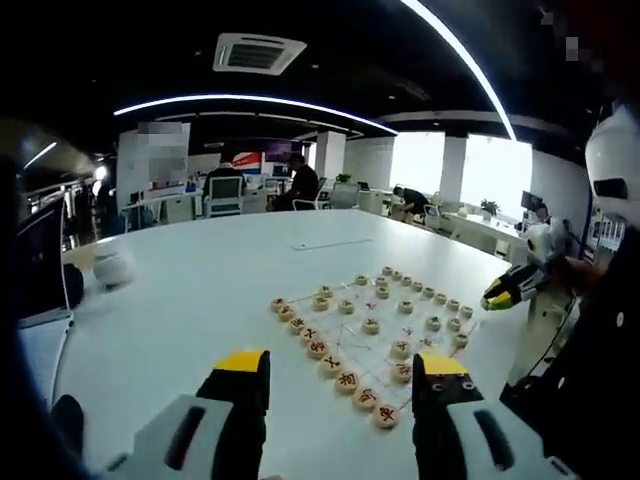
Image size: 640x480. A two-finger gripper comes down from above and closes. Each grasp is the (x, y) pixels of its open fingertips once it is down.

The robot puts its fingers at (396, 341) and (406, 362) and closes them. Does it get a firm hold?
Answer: Yes

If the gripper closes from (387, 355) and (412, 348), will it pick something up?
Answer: Yes

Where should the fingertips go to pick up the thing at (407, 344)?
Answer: [[379, 359], [417, 343]]

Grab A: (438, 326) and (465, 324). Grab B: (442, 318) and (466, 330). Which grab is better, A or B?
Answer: B

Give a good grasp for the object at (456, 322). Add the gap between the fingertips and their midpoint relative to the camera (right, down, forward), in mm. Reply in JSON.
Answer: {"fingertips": [[441, 321], [464, 331]], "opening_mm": 48, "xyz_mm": [202, 116, 309]}

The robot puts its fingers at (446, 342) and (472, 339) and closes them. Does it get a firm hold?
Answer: Yes

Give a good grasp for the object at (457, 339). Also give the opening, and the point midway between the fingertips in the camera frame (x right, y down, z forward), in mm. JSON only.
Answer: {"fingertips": [[447, 335], [472, 347]], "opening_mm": 48, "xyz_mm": [196, 130, 272]}

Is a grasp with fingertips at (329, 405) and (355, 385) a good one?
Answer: No

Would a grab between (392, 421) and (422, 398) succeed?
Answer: No

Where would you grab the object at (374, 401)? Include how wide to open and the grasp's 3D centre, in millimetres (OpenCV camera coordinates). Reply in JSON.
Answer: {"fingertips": [[348, 413], [382, 387]], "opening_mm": 52, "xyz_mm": [33, 150, 186]}

